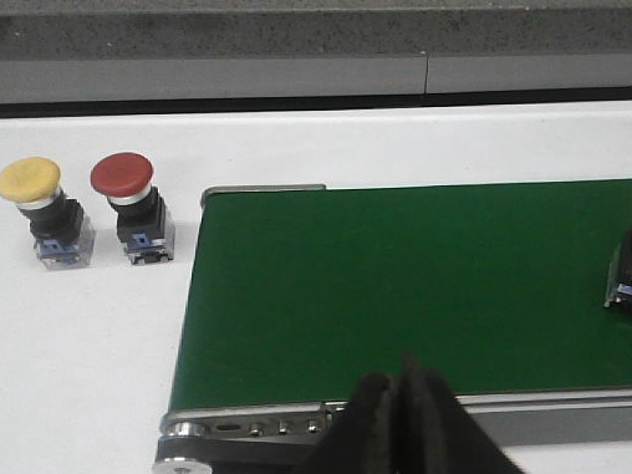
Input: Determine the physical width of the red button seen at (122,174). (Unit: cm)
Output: 3.7 centimeters
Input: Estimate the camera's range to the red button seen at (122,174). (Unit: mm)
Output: 392 millimeters
